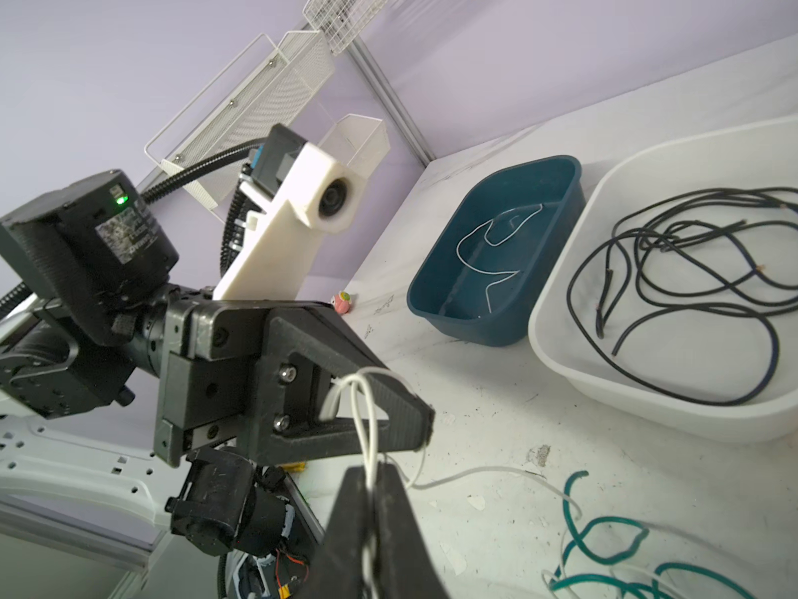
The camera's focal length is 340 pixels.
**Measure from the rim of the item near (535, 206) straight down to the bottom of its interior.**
6.3 cm

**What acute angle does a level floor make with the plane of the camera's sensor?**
58°

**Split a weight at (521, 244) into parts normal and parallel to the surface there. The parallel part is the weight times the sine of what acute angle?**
3°

